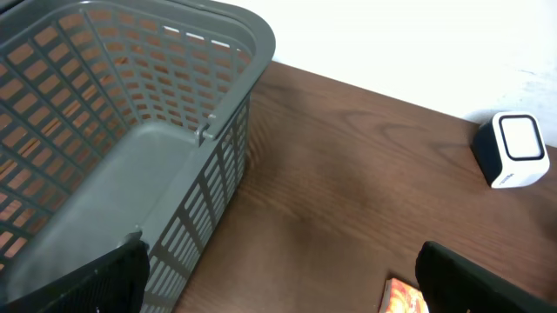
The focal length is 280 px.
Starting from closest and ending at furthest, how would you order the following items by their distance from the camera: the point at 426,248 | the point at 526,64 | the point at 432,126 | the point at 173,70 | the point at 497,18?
the point at 426,248, the point at 173,70, the point at 497,18, the point at 526,64, the point at 432,126

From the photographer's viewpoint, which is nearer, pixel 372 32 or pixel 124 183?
pixel 124 183

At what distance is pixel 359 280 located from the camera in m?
0.433

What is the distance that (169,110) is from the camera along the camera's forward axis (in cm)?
51.6

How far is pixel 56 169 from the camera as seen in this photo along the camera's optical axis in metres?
0.410

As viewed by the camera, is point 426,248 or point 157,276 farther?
point 157,276

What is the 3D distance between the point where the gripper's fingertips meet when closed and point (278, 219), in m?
0.391

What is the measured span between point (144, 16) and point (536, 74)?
25.15 inches

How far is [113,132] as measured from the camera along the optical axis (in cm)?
49.2

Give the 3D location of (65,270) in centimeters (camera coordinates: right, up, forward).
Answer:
(-31.8, -16.8, 41.3)

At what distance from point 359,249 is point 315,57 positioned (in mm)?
423

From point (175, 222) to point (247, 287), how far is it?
235mm

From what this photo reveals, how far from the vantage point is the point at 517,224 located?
48.9cm

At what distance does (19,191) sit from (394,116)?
2.146ft

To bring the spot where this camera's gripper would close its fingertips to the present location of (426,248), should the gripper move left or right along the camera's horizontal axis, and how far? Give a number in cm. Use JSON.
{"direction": "right", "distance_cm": 4.9}

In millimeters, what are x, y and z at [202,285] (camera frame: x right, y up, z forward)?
(-117, -192, 420)

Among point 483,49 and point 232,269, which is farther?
point 483,49

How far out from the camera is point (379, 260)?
45.0 cm

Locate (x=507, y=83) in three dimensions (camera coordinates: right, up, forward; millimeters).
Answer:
(426, 138, 524)

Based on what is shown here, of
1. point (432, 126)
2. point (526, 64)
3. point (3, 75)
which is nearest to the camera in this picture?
point (3, 75)

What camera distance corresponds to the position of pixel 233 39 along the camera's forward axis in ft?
1.071

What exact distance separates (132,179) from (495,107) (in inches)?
28.15

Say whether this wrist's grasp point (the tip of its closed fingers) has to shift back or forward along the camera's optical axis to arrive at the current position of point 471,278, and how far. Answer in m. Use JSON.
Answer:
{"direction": "back", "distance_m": 0.025}

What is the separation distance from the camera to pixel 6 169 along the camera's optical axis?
0.350 meters

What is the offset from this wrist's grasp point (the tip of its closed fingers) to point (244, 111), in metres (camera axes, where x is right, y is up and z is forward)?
(-0.040, 0.084, 0.221)

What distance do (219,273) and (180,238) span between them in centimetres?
18.8

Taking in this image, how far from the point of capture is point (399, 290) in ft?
1.305
